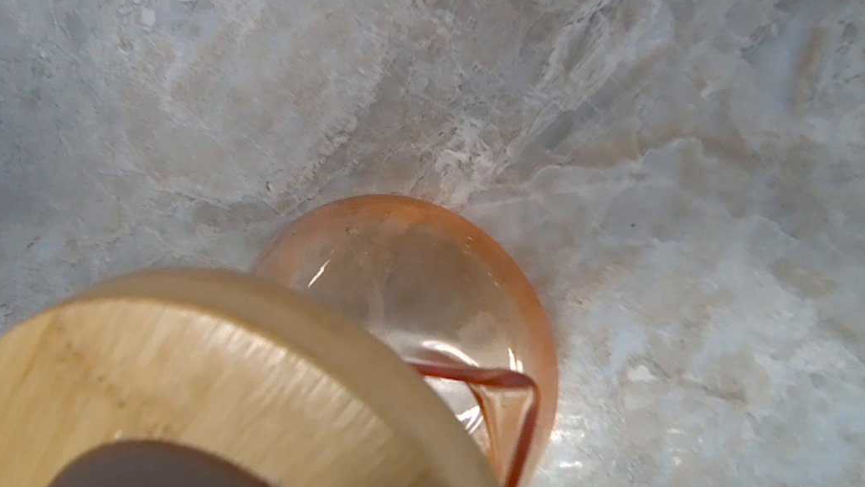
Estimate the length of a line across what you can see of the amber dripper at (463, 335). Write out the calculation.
True size ≈ 9.9 cm
Opposite edges: (319, 208), (554, 415)
Size in the image = √((554 - 319)² + (415 - 208)²) = 313 px
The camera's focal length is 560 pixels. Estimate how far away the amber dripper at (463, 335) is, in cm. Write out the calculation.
Distance from the camera = focal length · true size / size in the image = 560 · 9.9 / 313 = 17.7 cm
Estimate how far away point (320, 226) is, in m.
0.19
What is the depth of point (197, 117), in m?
0.19
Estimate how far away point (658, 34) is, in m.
0.16
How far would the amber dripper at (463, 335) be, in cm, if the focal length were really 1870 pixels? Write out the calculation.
Distance from the camera = focal length · true size / size in the image = 1870 · 9.9 / 313 = 59.1 cm
